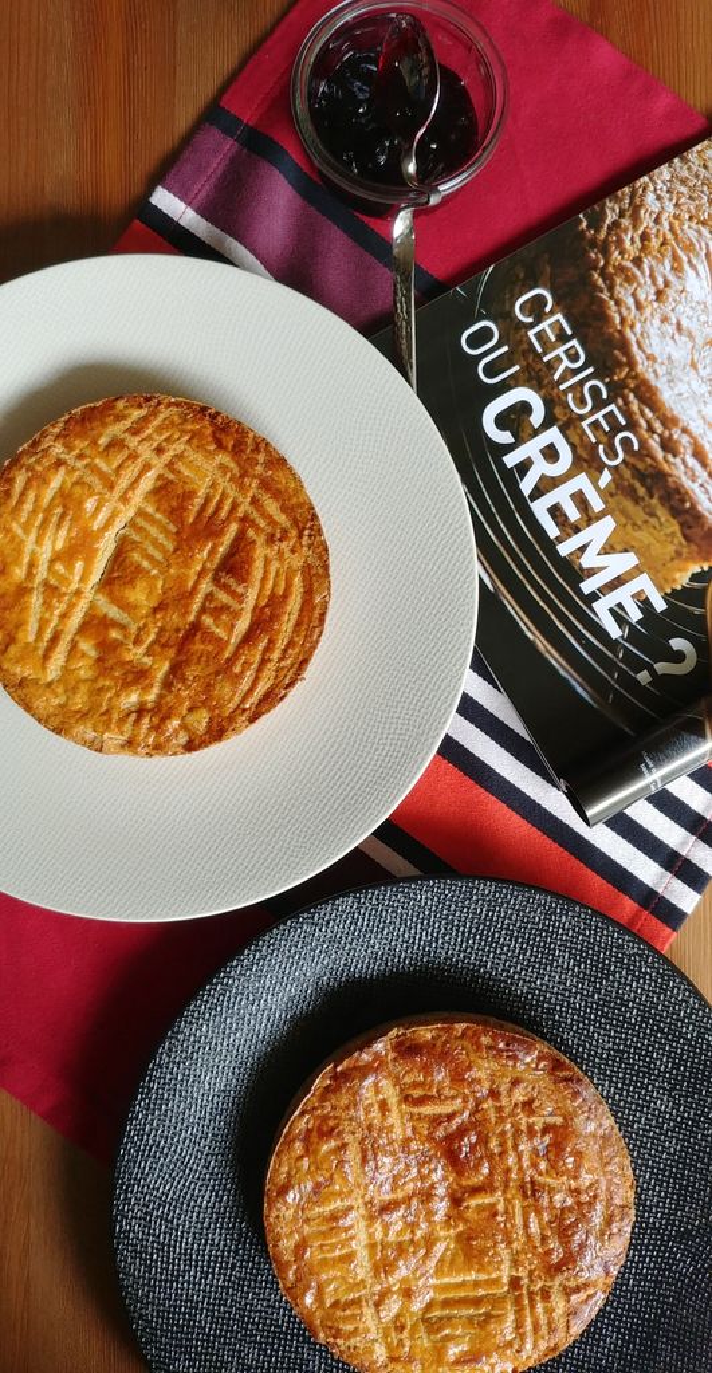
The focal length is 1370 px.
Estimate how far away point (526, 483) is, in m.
0.56
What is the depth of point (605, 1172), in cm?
53.5
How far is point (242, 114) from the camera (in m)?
0.56
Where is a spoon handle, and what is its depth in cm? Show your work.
Position in the image: (405, 294)
Edges: (404, 208), (414, 390)
Size in the image = sqrt((414 - 404)**2 + (390 - 208)**2) = 182 px
Real size ~ 7.3 cm
Depth = focal length * real size / size in the image = 1370 * 7.3 / 182 = 55.0 cm
